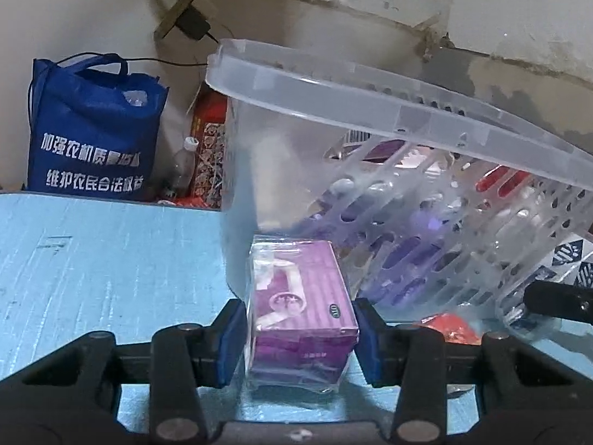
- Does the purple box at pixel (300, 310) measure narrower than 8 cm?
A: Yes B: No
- A: Yes
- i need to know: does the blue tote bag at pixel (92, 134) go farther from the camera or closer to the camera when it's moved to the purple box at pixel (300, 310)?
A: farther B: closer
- B: closer
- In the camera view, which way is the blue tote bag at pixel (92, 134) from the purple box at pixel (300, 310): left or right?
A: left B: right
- A: left
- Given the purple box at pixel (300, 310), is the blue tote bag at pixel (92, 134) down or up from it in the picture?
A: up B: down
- A: up
